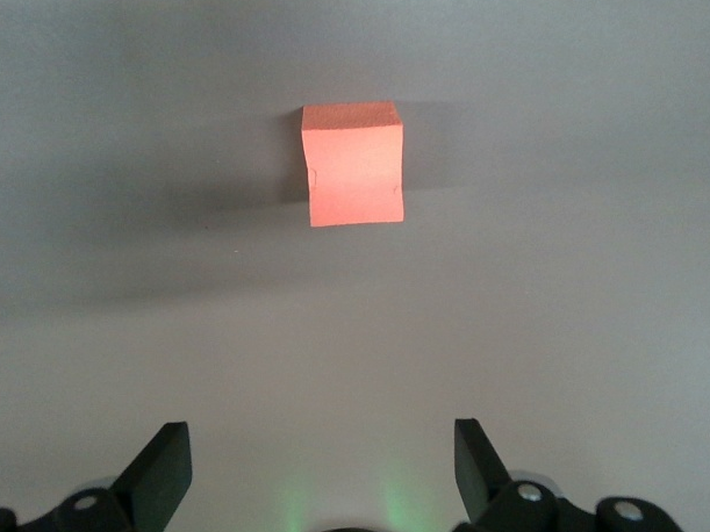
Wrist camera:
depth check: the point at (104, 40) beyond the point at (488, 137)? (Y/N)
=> N
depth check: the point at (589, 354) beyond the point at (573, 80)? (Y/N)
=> Y
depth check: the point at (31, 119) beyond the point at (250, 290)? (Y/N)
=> N
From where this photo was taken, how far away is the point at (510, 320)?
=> 41.6 cm
